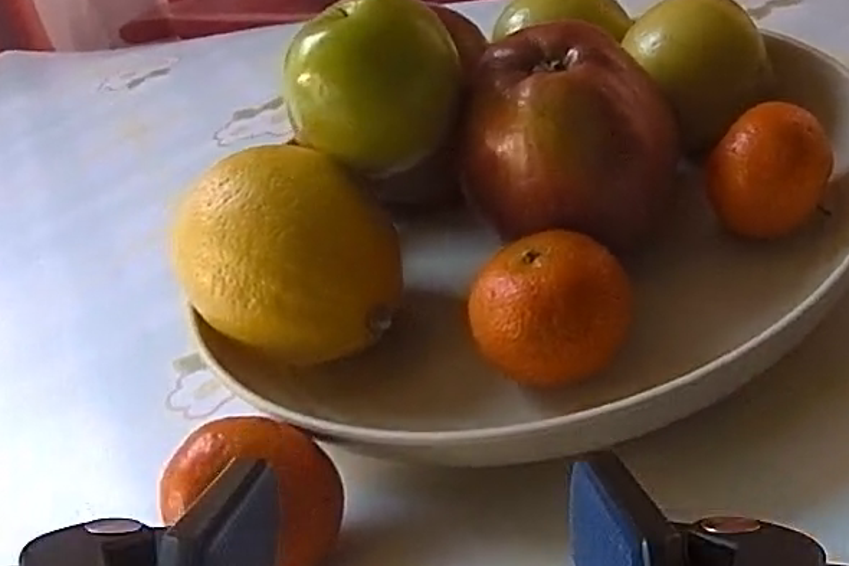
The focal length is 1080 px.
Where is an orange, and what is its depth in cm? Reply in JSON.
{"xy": [547, 307], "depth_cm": 23.6}
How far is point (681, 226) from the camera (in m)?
0.289
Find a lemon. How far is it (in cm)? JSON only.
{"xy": [284, 254], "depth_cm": 25.7}
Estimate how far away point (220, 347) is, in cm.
26.8
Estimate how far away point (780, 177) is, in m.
0.256
